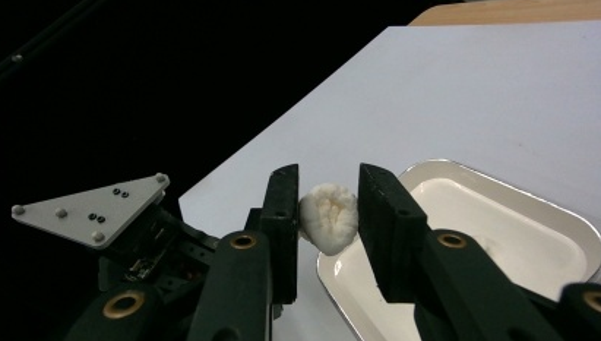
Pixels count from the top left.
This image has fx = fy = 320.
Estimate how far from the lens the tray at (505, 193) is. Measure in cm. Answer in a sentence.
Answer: The camera sees the tray at (505, 193) at a depth of 22.8 cm.
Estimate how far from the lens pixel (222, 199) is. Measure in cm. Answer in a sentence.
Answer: The camera sees pixel (222, 199) at a depth of 48.3 cm.
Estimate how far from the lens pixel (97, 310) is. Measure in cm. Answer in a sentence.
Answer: The camera sees pixel (97, 310) at a depth of 5.3 cm.
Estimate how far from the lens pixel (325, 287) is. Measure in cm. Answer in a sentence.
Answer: The camera sees pixel (325, 287) at a depth of 25.1 cm.
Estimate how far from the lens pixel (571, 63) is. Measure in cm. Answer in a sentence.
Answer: The camera sees pixel (571, 63) at a depth of 29.5 cm.
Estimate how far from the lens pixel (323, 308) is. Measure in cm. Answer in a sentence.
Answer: The camera sees pixel (323, 308) at a depth of 26.0 cm.
